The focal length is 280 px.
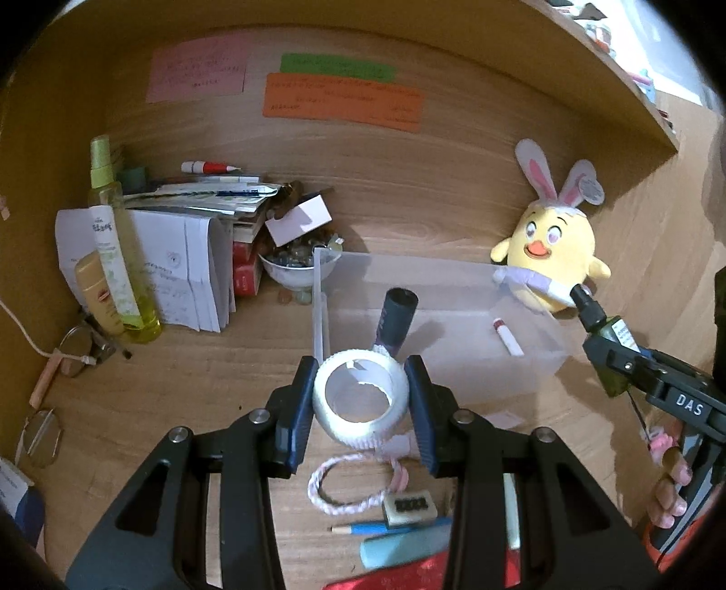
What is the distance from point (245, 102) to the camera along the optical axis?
0.270m

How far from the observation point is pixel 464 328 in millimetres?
345

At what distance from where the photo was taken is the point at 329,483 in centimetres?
17.3

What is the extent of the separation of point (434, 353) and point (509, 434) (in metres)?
0.234

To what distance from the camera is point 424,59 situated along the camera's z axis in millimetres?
269

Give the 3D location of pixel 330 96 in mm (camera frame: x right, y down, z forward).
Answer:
(-41, -250, 289)

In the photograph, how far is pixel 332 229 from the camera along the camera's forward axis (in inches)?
15.67

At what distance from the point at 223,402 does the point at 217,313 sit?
0.092 m

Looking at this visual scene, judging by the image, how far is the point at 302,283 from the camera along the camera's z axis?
32.7cm

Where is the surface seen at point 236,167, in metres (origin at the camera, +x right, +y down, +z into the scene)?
(-0.162, -0.161, 0.304)

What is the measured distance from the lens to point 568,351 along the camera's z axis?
0.713 ft

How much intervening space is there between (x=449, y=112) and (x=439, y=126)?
0.029 metres

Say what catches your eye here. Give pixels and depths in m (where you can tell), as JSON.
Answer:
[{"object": "dark tube", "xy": [395, 320], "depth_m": 0.215}, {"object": "clear bin", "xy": [536, 377]}, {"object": "white tape roll", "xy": [361, 404]}]

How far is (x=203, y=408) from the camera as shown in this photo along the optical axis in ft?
0.659

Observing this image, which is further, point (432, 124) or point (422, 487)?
point (432, 124)

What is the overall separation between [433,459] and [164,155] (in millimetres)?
431

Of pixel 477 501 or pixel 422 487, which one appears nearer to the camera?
pixel 477 501

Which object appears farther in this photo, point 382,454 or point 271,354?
point 271,354
